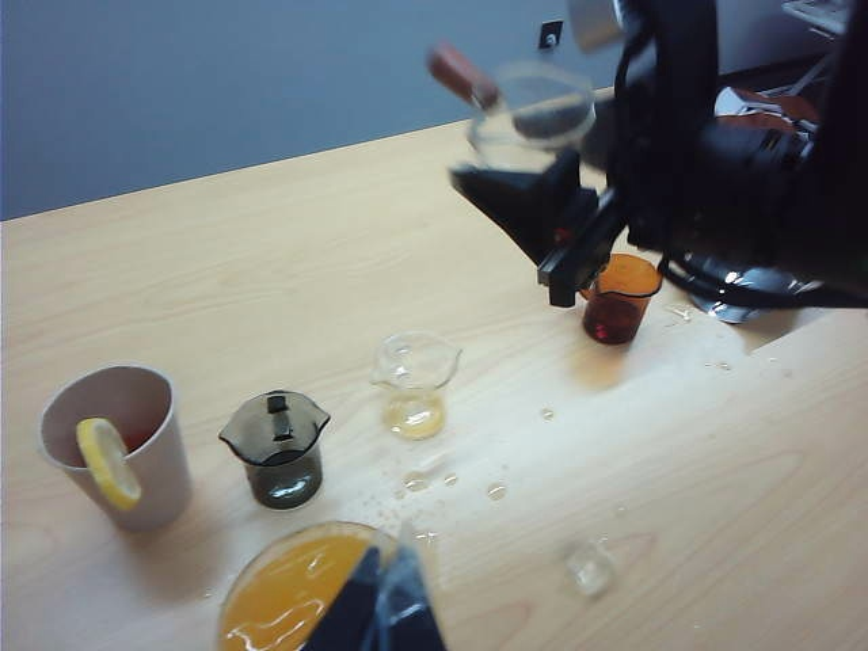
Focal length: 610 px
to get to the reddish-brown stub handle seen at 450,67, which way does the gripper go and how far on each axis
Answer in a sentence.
To bring the fingertips to the reddish-brown stub handle seen at 450,67, the gripper must move 0.9 cm to the right, 4.0 cm up and 29.9 cm forward.

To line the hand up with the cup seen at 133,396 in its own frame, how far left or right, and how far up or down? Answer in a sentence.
The in-plane displacement from the gripper axis to the cup seen at 133,396 amounts to 19.3 cm to the left and 15.1 cm down.

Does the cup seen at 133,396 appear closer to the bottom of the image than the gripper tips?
No.

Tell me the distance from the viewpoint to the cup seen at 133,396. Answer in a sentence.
The cup seen at 133,396 is at a depth of 39.6 cm.

